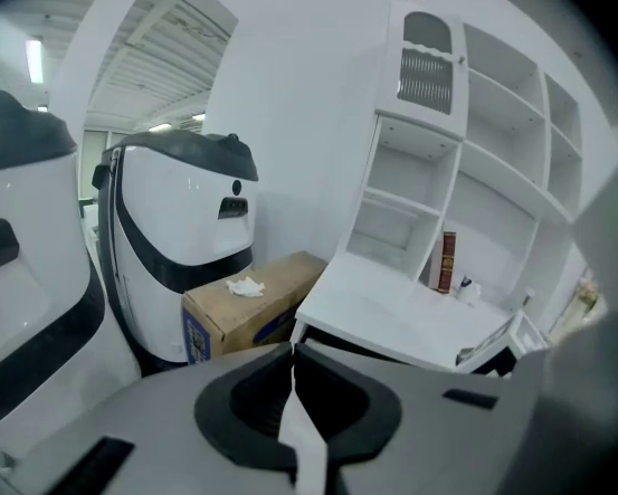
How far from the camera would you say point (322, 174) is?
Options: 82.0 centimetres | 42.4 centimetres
82.0 centimetres

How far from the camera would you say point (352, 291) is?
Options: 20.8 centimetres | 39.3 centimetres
39.3 centimetres

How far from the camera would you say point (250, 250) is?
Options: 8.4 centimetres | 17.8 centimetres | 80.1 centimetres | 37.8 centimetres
80.1 centimetres

